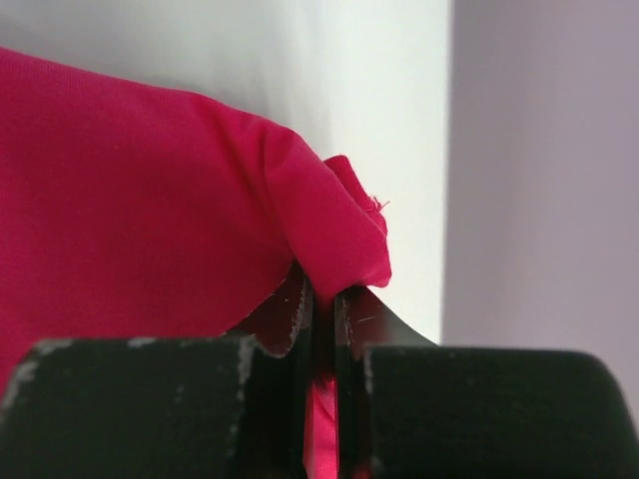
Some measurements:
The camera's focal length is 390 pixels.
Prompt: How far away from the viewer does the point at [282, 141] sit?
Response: 153 millimetres

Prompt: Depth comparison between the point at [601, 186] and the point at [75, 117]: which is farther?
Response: the point at [601, 186]

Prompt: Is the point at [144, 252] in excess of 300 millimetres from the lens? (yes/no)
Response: no

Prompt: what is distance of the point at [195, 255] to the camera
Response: 163 millimetres

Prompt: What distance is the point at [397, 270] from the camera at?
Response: 246 millimetres

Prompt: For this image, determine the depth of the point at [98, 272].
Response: 154 millimetres

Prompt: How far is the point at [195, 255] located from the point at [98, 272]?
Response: 38 millimetres

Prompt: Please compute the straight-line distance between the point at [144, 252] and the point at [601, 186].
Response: 210 millimetres

